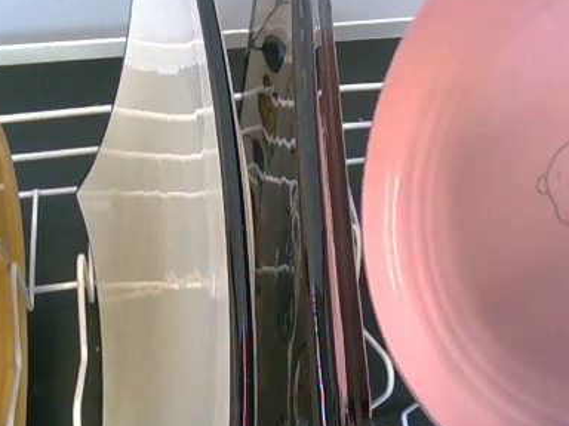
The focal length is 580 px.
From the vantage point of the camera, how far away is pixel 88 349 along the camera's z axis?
323 millimetres

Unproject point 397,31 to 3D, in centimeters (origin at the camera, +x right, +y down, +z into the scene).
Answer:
(8.7, -13.8, 44.8)

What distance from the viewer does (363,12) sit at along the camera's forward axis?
17.01 inches

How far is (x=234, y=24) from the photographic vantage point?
434 millimetres

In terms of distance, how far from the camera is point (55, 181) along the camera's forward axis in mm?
378

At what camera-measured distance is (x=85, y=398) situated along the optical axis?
0.31 m

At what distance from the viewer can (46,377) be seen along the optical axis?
31.6 cm

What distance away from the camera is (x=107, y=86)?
1.376ft

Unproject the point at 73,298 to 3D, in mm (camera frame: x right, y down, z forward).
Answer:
(-120, 49, 339)

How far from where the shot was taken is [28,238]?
1.165 ft

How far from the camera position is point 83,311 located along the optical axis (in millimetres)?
329

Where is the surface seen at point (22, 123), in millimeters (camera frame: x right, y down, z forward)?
(-171, -58, 401)
